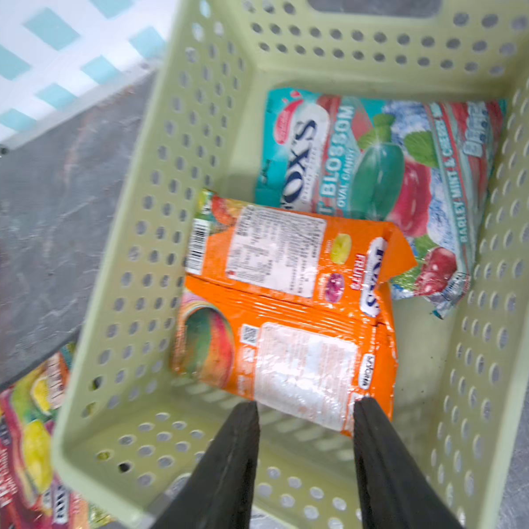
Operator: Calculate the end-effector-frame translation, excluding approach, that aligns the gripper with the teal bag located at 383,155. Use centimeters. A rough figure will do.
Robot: right by 5 / up by 6
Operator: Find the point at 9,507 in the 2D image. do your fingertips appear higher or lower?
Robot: Higher
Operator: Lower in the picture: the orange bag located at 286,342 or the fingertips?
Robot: The fingertips
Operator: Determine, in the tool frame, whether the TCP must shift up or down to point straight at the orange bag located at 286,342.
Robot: down
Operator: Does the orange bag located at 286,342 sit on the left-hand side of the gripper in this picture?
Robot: Yes
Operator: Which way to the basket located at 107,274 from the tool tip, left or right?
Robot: left
